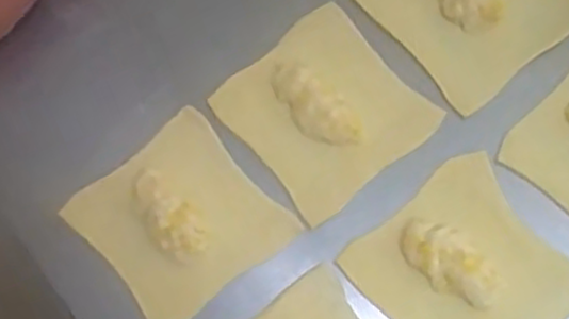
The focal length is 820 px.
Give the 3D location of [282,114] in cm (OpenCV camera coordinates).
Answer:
(-0.1, -2.6, 48.0)

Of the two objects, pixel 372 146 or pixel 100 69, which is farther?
pixel 100 69

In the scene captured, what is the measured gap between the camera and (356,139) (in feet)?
1.579

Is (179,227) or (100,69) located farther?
(100,69)

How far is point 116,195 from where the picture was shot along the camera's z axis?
0.470m

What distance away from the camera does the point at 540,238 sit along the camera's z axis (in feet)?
1.514

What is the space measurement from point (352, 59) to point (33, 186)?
22.3cm

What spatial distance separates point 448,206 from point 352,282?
71 mm

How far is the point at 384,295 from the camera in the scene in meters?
0.457

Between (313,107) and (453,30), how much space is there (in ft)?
0.323

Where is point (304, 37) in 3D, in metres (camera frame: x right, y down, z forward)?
(0.012, -0.072, 0.495)

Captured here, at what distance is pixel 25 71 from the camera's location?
52.9 cm

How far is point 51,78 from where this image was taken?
0.533 m

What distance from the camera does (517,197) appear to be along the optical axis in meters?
0.470

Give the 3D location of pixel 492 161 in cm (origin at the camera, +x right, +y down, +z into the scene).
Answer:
(12.2, 0.1, 47.6)

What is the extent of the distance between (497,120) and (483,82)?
0.025 metres

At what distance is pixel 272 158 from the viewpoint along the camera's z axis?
47.7cm

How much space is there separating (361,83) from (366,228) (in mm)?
87

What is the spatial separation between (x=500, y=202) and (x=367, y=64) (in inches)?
4.46

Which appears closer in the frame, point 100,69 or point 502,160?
point 502,160

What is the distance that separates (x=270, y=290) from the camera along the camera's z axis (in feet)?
1.505
